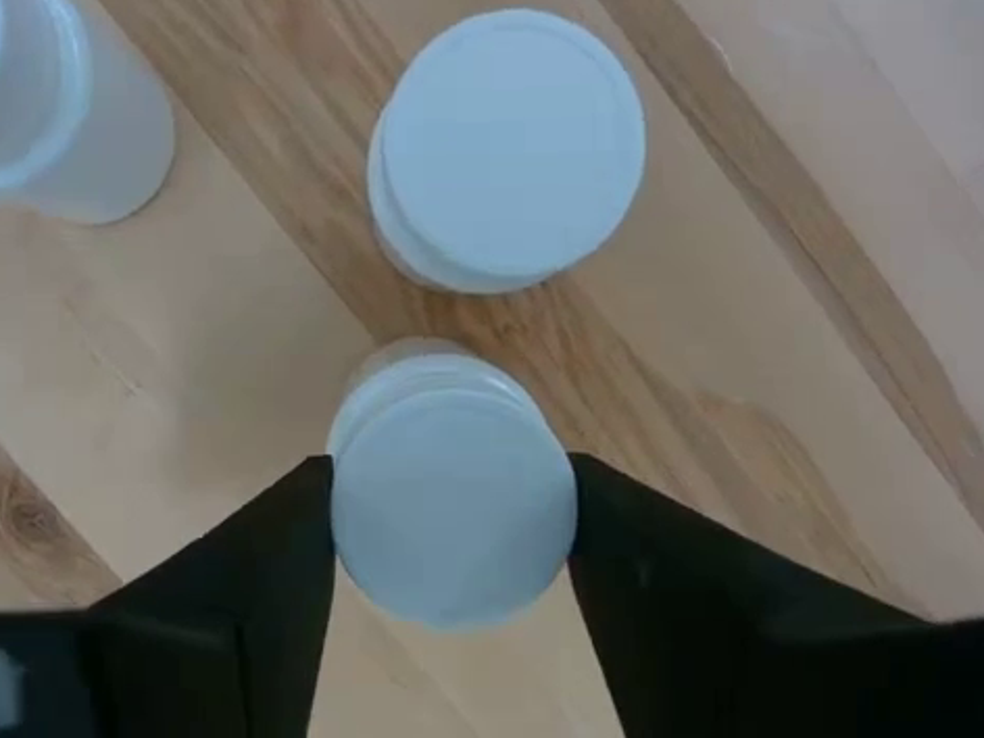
Operator: Depth of the bottle located at (453, 499) from the viewer (cm)? Format: JSON
Robot: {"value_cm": 9.4}
Operator: How much do the fingers need to go left or right to get in line with the bottle located at (453, 499) (cm)? Format: JSON Positive means right.
Robot: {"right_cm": -0.2}
